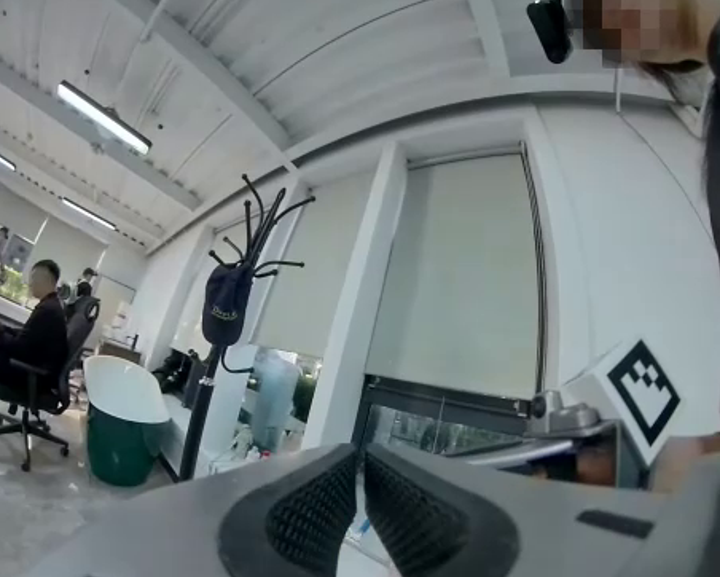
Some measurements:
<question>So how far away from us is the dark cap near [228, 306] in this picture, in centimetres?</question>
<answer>67.2</answer>
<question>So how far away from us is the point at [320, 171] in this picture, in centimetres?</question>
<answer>194.1</answer>
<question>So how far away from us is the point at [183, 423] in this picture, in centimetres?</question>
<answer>152.8</answer>
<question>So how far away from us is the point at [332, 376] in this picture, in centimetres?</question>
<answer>96.6</answer>
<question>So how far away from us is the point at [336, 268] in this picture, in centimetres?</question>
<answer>148.9</answer>
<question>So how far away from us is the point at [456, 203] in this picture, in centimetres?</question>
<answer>134.0</answer>
